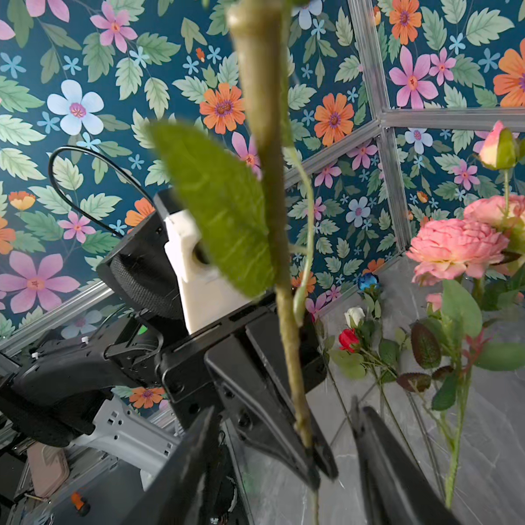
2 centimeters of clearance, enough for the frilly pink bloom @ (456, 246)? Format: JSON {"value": false}
